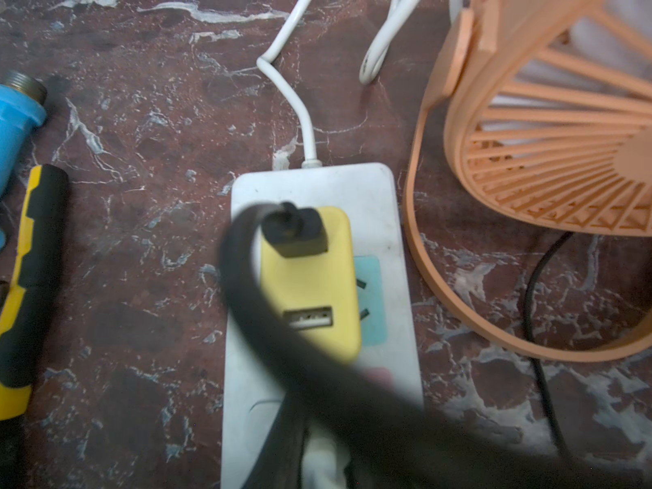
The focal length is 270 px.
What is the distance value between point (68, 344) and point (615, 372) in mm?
275

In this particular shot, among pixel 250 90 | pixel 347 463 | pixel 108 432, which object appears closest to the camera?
pixel 347 463

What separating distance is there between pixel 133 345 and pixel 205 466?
67 millimetres

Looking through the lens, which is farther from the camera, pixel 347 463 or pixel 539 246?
pixel 539 246

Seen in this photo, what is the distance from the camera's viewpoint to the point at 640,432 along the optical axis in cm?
12.4

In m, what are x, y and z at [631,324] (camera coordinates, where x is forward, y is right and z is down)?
(0.136, 0.150, 0.037)

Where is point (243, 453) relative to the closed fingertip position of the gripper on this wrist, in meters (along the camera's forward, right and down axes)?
(0.018, -0.034, 0.031)

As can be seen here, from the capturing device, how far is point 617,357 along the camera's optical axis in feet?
0.40

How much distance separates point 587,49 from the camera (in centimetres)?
6.4

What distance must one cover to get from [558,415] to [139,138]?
0.27m

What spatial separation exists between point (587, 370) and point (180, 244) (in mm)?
217

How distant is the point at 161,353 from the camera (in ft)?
0.47

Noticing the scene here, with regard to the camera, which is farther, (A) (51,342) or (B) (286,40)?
(B) (286,40)

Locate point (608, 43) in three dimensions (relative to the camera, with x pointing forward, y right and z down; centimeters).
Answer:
(6.1, 6.3, -4.2)

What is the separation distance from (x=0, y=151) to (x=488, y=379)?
11.69 inches

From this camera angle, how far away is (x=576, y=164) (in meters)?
0.09

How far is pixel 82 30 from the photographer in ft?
0.68

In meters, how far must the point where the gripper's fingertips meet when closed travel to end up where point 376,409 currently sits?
0.02

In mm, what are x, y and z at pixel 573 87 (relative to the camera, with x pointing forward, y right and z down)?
(74, 67, -40)

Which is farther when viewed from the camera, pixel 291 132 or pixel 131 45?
pixel 131 45

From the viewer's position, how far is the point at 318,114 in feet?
0.58

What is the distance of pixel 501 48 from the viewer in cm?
6.8

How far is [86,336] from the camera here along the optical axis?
14.7 cm

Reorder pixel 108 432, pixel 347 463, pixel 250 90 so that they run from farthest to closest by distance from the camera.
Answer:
1. pixel 250 90
2. pixel 108 432
3. pixel 347 463

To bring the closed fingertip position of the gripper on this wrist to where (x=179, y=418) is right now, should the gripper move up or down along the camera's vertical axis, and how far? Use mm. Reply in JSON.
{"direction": "down", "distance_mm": 30}

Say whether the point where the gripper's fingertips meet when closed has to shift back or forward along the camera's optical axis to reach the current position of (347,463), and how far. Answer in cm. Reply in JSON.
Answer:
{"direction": "back", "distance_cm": 2.3}

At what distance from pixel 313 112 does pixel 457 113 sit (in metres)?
0.11
